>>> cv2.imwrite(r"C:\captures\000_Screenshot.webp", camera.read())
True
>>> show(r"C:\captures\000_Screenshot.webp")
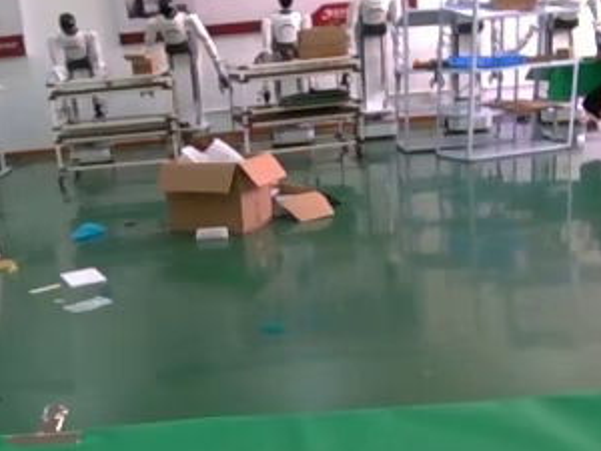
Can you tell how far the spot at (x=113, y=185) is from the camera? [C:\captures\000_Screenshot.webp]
6.24 meters
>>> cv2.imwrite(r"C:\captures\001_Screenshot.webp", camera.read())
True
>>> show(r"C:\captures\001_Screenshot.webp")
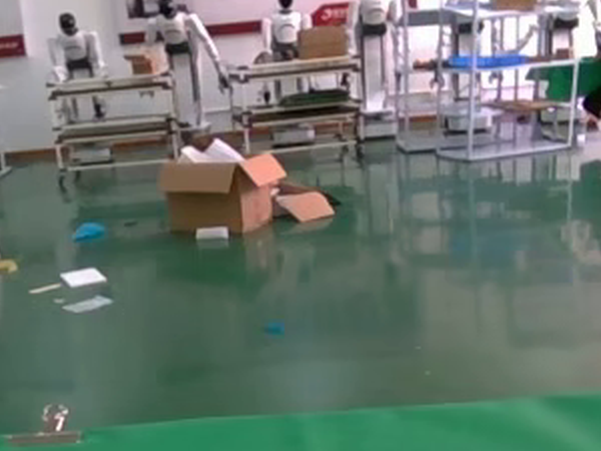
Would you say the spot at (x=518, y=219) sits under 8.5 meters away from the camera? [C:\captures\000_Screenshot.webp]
yes
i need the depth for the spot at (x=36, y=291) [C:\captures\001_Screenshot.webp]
3.89 meters
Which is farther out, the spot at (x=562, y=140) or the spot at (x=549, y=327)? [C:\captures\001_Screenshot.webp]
the spot at (x=562, y=140)
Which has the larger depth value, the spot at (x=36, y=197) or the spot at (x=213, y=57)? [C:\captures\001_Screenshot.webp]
the spot at (x=213, y=57)
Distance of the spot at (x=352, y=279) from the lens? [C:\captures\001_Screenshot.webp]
3.93 meters
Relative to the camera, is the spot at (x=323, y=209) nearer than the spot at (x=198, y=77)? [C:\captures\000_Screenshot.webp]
yes
